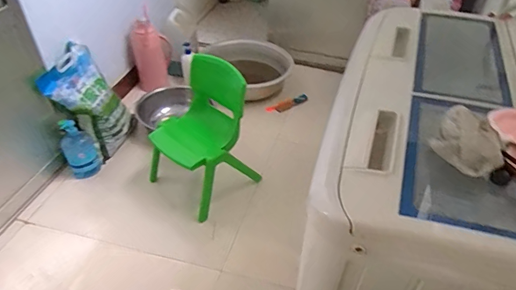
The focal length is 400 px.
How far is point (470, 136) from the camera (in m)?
0.568
